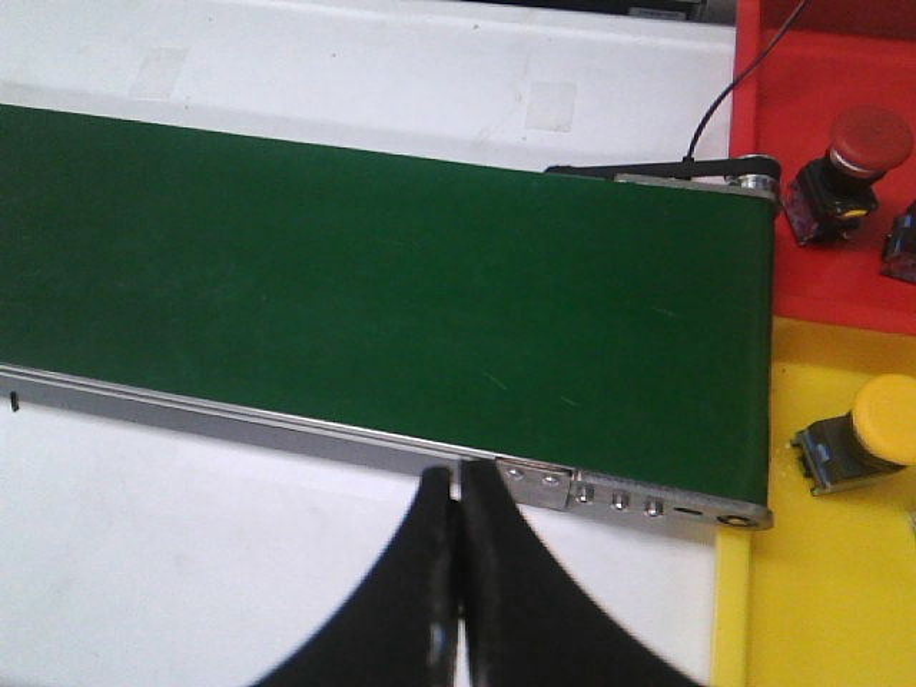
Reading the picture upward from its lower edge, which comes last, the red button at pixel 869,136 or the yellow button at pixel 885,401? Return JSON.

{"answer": "the red button"}

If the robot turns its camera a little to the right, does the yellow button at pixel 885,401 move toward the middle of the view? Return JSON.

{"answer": "yes"}

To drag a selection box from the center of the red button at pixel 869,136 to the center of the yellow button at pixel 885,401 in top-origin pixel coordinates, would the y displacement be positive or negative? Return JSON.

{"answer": "positive"}

